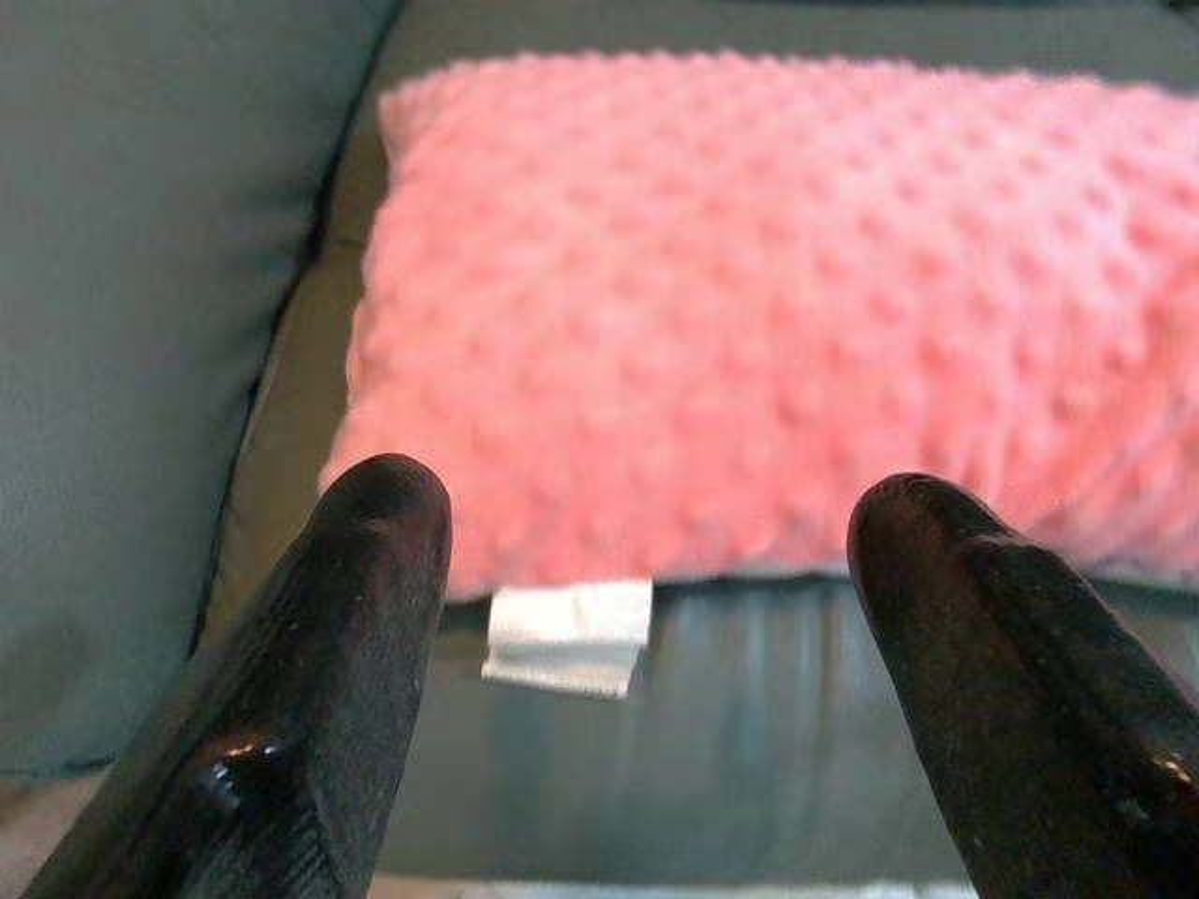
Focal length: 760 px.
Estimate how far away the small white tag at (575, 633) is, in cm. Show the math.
Real size ≈ 4.5 cm
Edge pixels: (488, 625), (646, 641)
Size in the image = √((646 − 488)² + (641 − 625)²) = 159 px
Distance from the camera = focal length × real size / size in the image = 760 × 4.5 / 159 = 21.5 cm
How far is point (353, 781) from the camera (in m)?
0.07
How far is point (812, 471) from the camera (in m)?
0.21
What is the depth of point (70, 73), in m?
0.25
